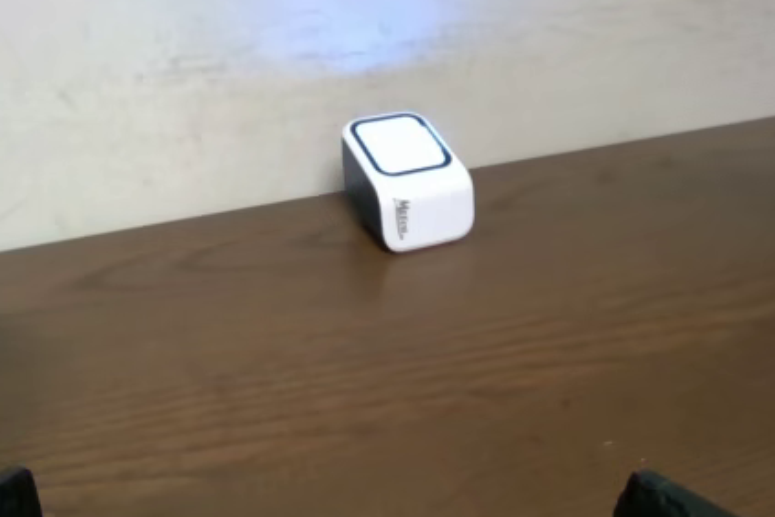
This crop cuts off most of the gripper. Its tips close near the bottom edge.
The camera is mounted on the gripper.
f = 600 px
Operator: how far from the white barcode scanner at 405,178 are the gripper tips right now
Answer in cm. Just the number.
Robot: 42.7
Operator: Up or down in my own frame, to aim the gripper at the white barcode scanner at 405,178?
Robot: down
